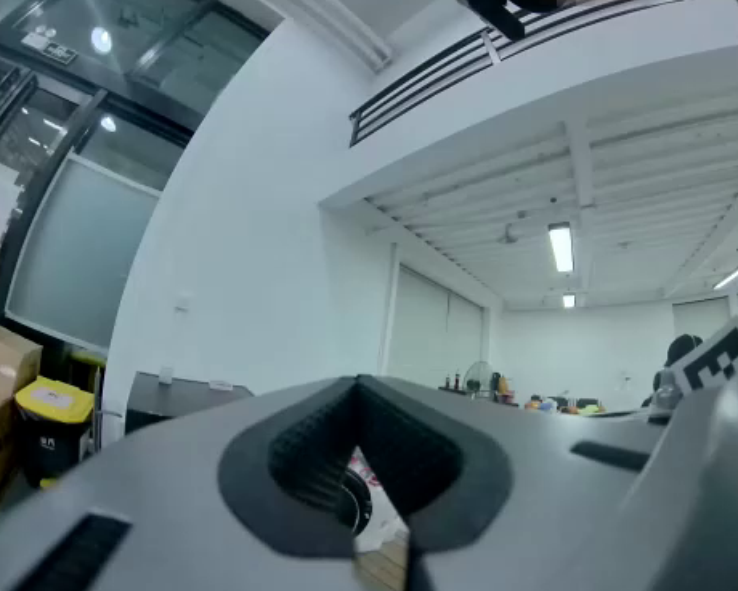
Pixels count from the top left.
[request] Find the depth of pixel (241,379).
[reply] 148.2 centimetres
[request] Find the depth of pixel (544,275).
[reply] 346.8 centimetres
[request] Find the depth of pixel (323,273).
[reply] 198.9 centimetres
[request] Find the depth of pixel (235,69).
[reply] 155.9 centimetres
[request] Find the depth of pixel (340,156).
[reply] 183.9 centimetres
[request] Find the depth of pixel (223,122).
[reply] 129.9 centimetres
